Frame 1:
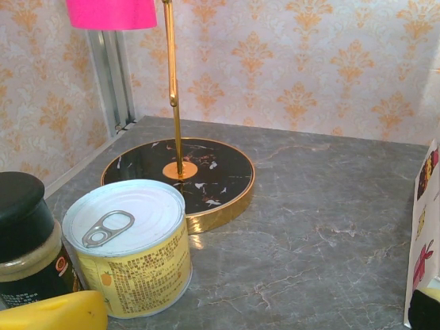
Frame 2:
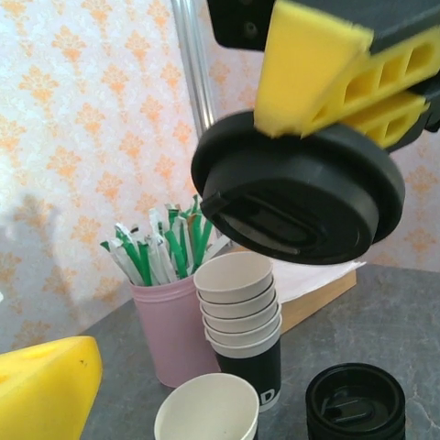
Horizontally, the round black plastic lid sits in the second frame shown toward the right.
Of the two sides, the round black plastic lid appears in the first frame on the left.
